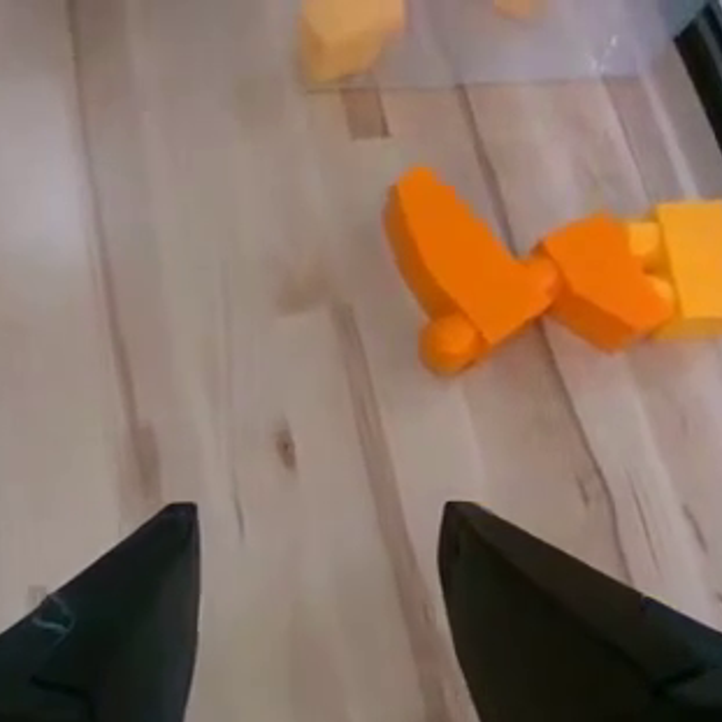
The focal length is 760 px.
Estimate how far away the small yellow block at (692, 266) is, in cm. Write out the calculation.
Physical size ≈ 6.9 cm
Endpoints: (675, 202), (711, 334)
Size in pixels = sqrt((711 - 675)^2 + (334 - 202)^2) = 137 px
Distance from the camera = focal length * physical size / size in pixels = 760 * 6.9 / 137 = 38.3 cm
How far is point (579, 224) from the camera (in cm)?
37.2
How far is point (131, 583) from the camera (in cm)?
7.8
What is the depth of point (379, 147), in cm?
41.5
